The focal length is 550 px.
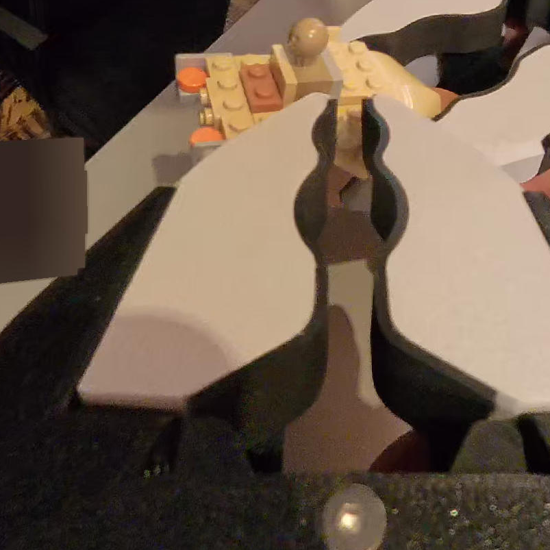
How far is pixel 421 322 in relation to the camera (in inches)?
2.92

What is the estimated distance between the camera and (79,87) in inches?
9.88

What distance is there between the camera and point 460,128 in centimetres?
14.1

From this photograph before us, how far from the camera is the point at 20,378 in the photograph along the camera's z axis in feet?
0.244

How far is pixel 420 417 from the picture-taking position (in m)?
0.078

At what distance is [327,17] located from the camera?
0.281m

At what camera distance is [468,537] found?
0.177 feet

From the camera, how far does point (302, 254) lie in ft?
0.277

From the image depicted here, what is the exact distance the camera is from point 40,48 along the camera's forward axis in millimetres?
226
